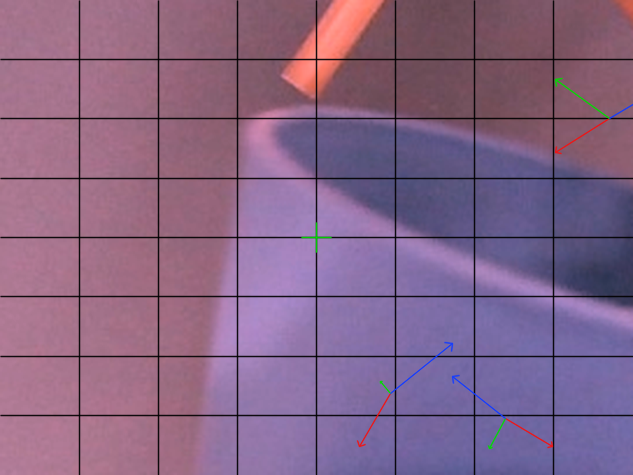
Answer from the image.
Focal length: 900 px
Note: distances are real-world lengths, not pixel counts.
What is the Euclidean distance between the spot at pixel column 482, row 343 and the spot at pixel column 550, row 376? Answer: approximately 0.007 meters
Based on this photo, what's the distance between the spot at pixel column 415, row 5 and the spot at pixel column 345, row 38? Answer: approximately 0.181 meters
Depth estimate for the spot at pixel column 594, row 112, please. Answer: approximately 0.441 meters
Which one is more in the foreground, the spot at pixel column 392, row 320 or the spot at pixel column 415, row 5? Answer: the spot at pixel column 392, row 320
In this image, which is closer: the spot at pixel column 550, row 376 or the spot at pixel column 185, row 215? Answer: the spot at pixel column 550, row 376
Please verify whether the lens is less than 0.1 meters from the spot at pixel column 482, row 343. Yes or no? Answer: yes
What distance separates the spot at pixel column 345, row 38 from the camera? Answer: approximately 0.230 meters
